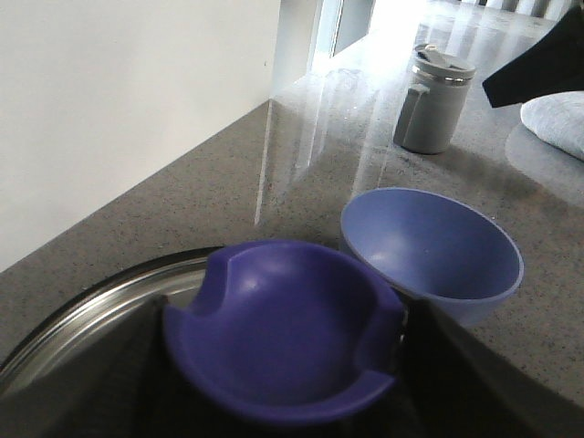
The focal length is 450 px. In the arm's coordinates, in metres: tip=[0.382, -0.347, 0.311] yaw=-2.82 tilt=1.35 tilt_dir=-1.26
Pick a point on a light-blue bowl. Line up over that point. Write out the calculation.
Light-blue bowl: pixel (429, 243)
Spot straight below the gripper: (290, 334)
Offset right in the image ≈ 0.154 m
Offset up in the image ≈ 0.268 m
Image right, in the arm's axes = (cos(yaw), sin(yaw)) = (cos(-2.82), sin(-2.82)) = (-0.949, -0.316)
Image up, in the arm's axes = (-sin(yaw), cos(yaw)) = (0.316, -0.949)
Move = offset right × image right + offset up × image up = 0.154 × (-0.949, -0.316) + 0.268 × (0.316, -0.949) = (-0.061, -0.303) m
Target = tip + move = (0.382, -0.347) + (-0.061, -0.303) = (0.321, -0.650) m
Distance to move = √((-0.061)² + (-0.303)²) = 0.309 m
Lined up already (within 0.02 m)? 0.309 ≥ 0.02, so no
